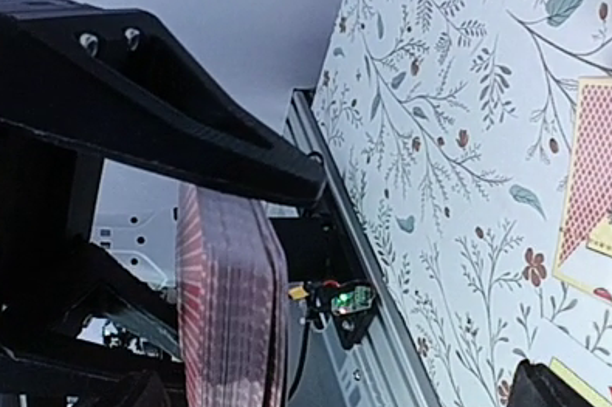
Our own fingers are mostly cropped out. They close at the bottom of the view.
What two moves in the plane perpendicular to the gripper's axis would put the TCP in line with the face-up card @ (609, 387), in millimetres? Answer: Move 126 mm to the right and 102 mm down.
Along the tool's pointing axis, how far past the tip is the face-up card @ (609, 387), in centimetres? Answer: 6.6 cm forward.
